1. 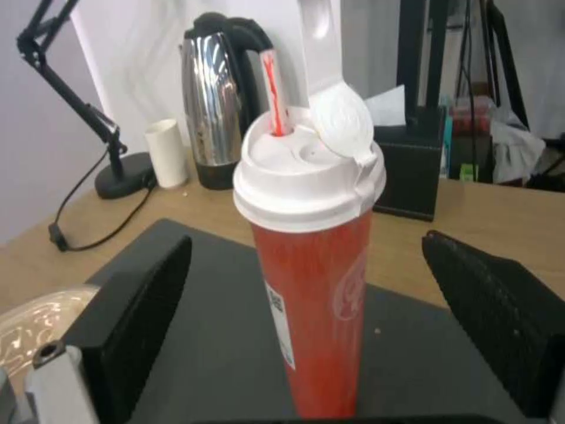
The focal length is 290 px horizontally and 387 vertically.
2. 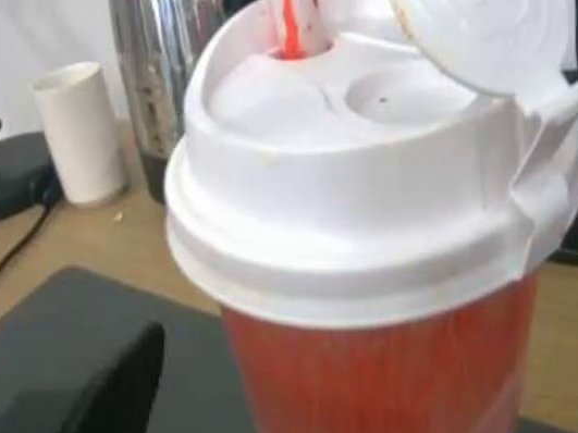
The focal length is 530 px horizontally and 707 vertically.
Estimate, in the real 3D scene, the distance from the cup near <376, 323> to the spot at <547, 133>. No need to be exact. 34 millimetres
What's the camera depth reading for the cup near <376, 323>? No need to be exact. 84 millimetres
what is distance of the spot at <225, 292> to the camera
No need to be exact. 96 millimetres
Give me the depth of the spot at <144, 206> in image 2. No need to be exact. 558 millimetres
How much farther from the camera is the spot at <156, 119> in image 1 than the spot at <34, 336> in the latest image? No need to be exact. 433 millimetres
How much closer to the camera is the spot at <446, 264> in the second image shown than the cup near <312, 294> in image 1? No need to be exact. 83 millimetres
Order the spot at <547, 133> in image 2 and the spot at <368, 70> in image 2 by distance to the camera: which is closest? the spot at <547, 133> in image 2
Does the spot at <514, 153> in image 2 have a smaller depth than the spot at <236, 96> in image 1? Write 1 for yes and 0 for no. 1
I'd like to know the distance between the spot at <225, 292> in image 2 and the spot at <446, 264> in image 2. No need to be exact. 39 millimetres
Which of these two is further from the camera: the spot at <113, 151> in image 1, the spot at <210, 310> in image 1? the spot at <113, 151> in image 1
